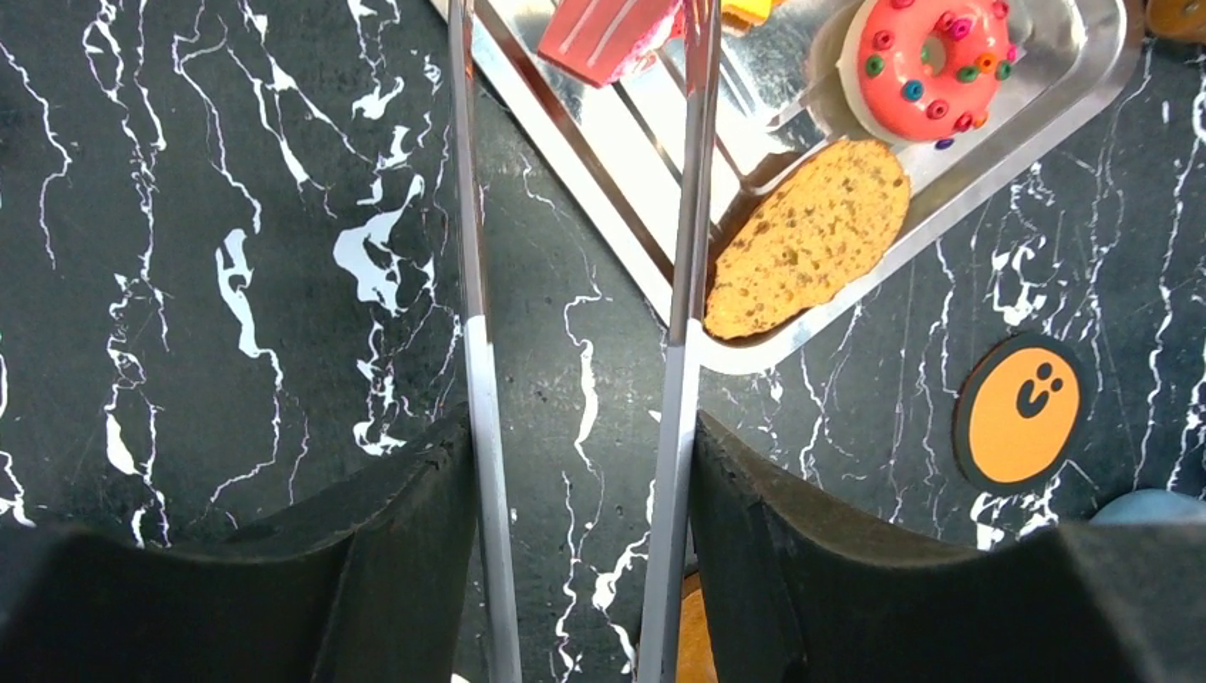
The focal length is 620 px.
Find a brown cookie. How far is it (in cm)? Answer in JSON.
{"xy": [818, 234], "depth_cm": 25.9}
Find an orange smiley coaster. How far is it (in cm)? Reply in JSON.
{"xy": [1023, 399], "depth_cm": 32.2}
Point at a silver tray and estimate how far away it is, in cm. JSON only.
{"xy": [605, 134], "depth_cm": 25.6}
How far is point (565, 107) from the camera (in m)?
0.251
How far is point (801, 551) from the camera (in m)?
0.067
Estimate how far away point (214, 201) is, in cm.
23.9
